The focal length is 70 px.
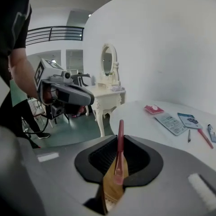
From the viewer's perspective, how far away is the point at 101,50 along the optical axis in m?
1.144

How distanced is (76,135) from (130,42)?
175.9 centimetres

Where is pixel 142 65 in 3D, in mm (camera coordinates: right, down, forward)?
(364, -480, 609)

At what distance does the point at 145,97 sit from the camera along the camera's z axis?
2.292 ft

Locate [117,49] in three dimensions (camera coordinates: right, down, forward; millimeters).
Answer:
(108, -899, 846)

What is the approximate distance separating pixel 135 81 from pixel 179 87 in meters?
0.507

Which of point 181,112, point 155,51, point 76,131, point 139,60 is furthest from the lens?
point 76,131

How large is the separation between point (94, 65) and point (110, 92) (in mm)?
1352

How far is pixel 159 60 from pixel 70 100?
0.754m

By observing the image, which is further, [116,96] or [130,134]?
[116,96]

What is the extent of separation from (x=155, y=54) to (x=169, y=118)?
0.623m

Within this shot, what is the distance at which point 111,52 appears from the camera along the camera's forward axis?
2.948 ft

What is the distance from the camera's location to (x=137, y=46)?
0.567 metres

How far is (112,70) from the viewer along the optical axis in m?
0.989

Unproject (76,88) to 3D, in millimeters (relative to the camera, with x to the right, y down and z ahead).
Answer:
(-90, -55, 189)

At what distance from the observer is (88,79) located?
190.0 centimetres

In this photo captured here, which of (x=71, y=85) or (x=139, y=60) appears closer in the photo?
(x=71, y=85)

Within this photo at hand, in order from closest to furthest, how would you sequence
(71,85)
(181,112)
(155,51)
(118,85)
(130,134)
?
(71,85) < (130,134) < (181,112) < (155,51) < (118,85)

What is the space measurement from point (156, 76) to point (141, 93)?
263mm

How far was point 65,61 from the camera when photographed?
2688mm

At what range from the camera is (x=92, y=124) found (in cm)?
156.1

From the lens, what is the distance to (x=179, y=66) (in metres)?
0.305

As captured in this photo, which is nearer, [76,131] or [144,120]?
[144,120]
